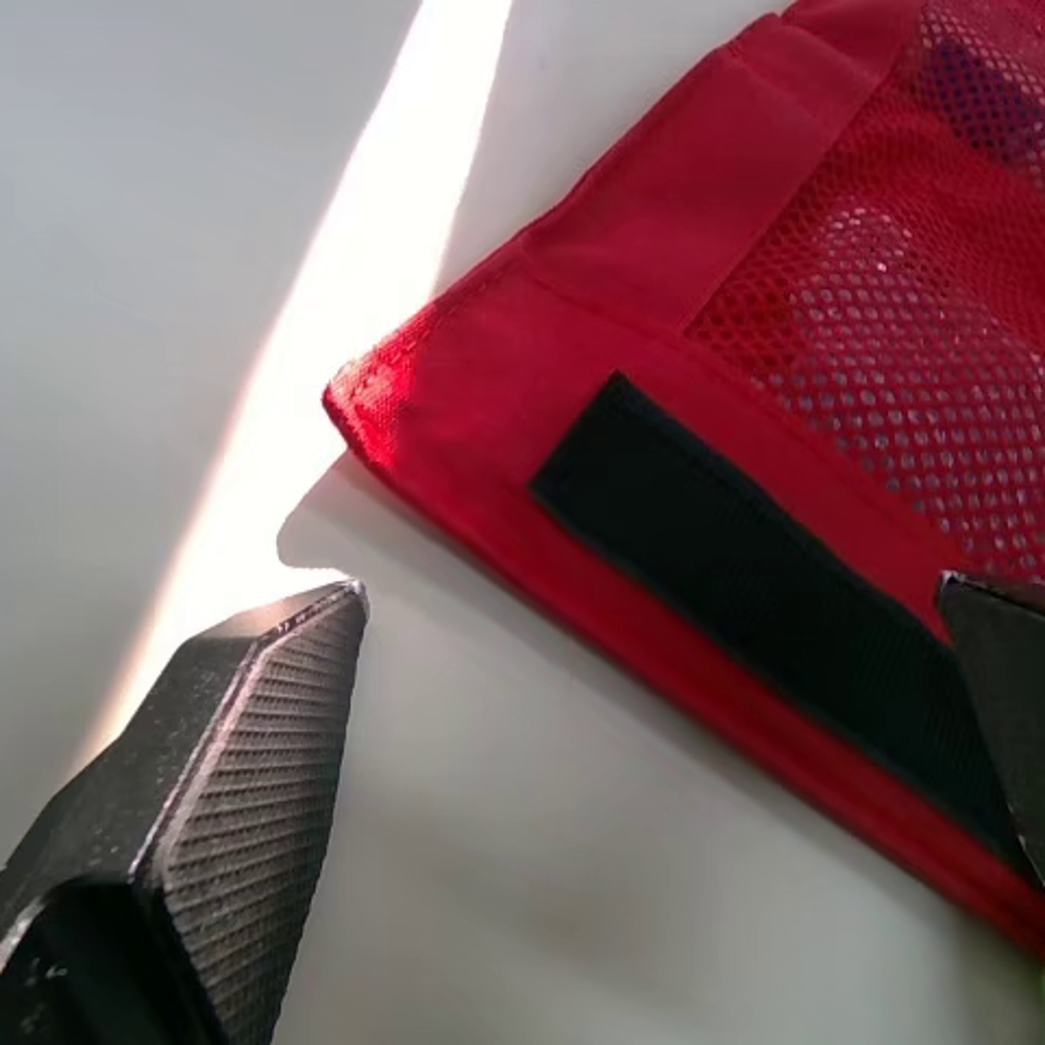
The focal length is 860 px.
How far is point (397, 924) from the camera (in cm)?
8.8
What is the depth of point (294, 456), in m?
0.107
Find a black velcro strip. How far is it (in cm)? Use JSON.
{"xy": [628, 480], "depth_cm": 11.5}
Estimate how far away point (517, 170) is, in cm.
14.6
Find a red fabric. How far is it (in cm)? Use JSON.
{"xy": [900, 251], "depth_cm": 16.1}
